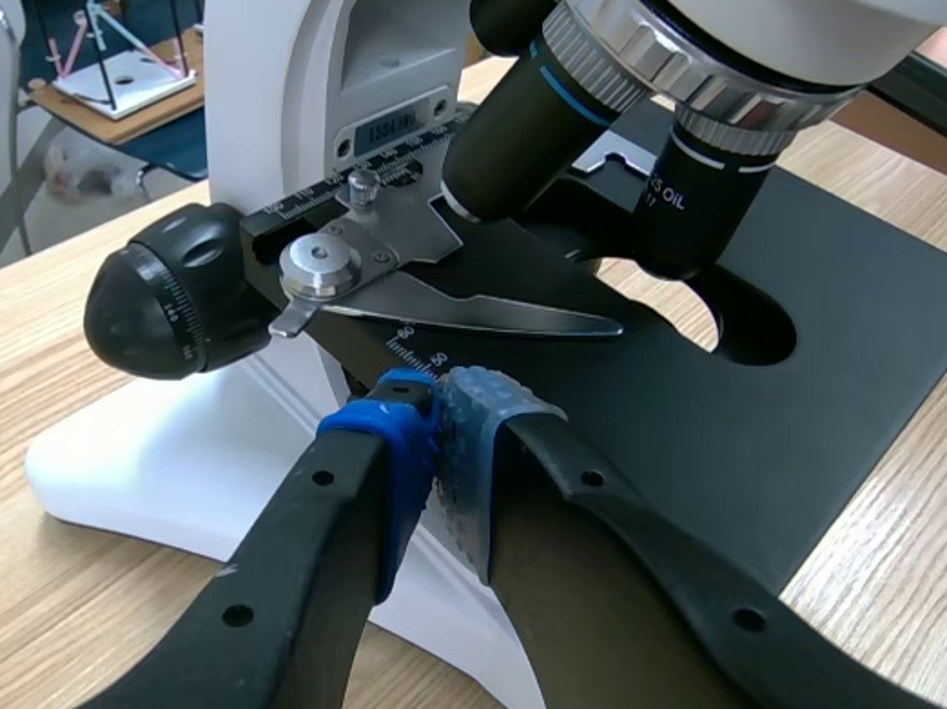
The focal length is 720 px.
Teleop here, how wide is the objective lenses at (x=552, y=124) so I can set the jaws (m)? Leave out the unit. 0.020
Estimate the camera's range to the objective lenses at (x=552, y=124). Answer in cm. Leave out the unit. 13.3
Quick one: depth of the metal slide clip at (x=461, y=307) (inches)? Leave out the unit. 6.1
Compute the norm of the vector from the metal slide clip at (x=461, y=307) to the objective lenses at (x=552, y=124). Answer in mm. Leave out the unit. 41
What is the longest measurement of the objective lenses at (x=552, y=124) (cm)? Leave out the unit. 4.1
